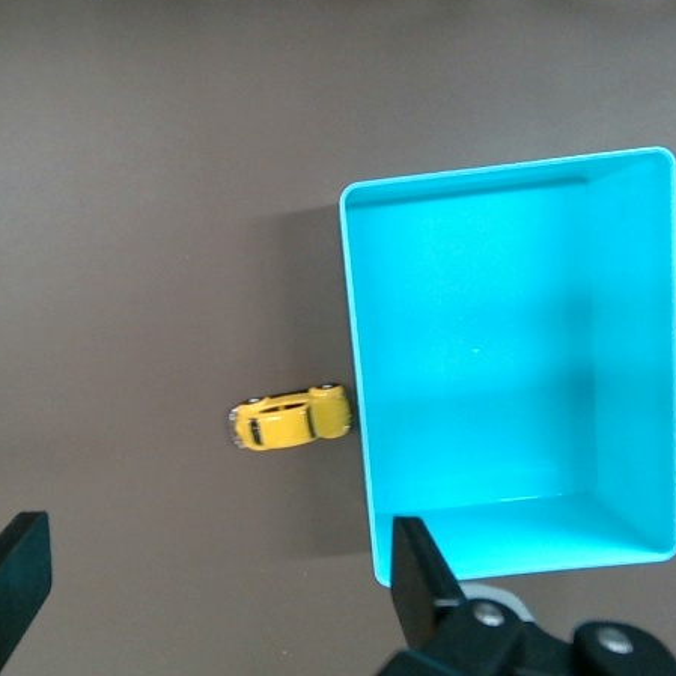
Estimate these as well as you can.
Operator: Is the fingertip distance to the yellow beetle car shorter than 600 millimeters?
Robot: yep
